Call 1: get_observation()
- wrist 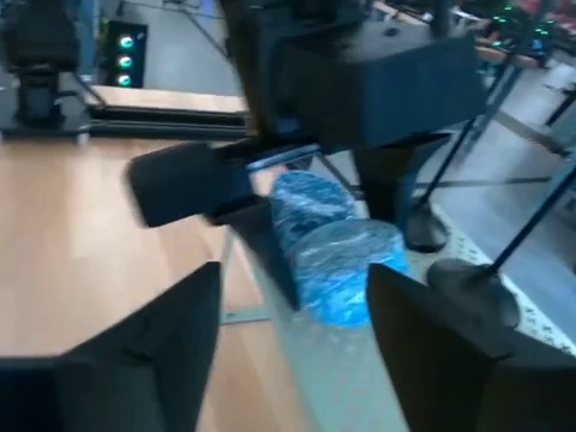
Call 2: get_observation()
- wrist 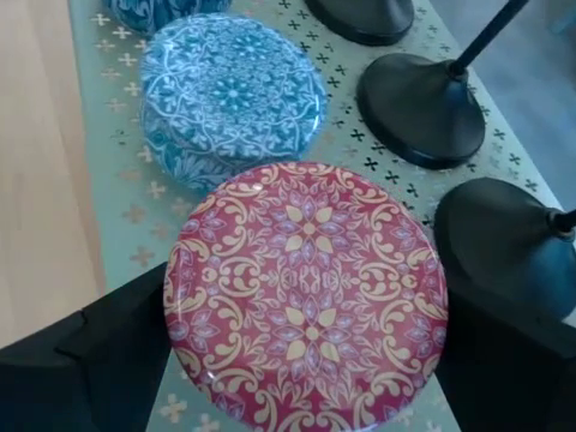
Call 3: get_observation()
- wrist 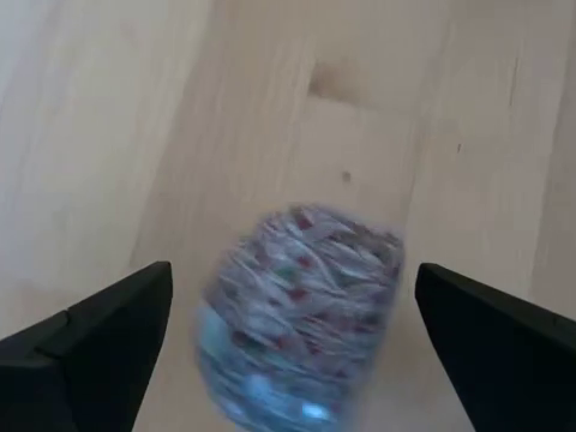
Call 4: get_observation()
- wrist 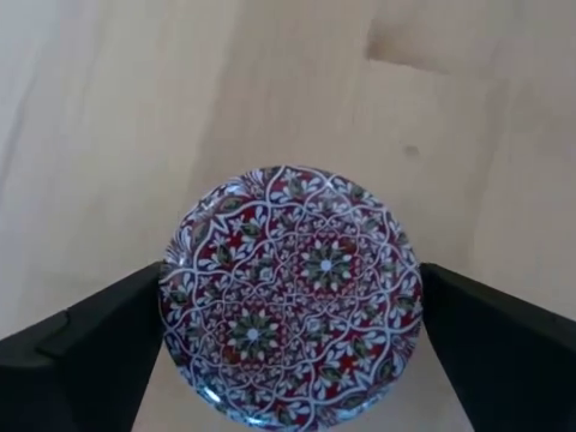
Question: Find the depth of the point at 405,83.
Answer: 0.135 m

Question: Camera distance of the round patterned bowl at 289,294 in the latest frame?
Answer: 0.090 m

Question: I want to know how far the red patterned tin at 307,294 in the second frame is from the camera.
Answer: 0.082 m

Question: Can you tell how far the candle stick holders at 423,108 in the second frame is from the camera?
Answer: 0.186 m

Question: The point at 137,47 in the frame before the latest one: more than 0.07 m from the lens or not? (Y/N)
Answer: Y

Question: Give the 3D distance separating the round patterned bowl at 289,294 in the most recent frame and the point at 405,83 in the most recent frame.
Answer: 0.087 m

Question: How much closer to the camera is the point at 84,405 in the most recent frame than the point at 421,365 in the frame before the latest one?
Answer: 0.075 m

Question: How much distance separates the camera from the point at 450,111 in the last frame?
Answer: 0.134 m

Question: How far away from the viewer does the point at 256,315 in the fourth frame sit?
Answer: 0.089 m

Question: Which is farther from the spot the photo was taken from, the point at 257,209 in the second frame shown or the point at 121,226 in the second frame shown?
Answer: the point at 121,226 in the second frame shown

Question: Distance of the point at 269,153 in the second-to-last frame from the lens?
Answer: 0.147 m

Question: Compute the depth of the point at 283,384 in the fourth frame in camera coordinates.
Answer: 0.090 m

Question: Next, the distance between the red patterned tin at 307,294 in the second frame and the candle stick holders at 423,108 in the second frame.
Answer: 0.137 m

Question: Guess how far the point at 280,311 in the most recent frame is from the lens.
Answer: 0.090 m

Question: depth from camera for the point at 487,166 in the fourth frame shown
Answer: 0.132 m

